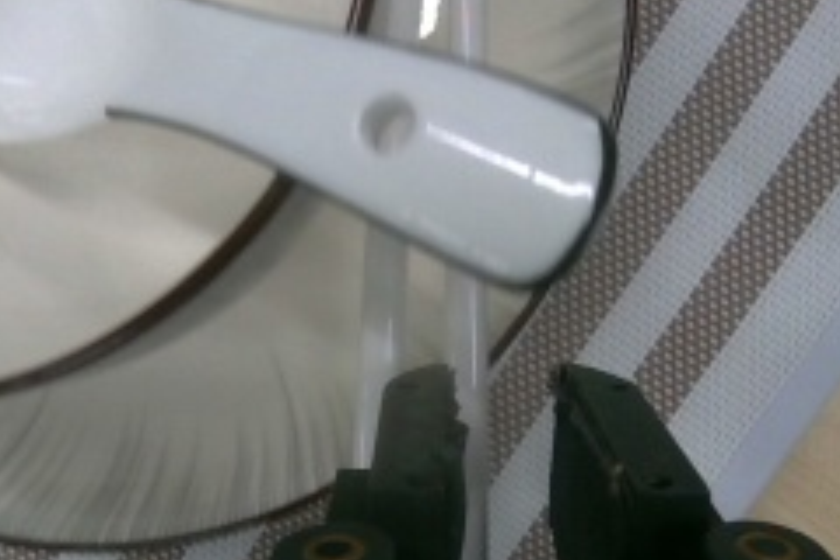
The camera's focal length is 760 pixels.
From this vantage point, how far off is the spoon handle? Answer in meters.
0.071 m.
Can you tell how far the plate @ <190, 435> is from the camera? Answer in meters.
0.144 m.
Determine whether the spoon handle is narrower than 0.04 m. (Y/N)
Y.
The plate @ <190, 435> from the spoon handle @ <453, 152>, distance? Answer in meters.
0.094 m.
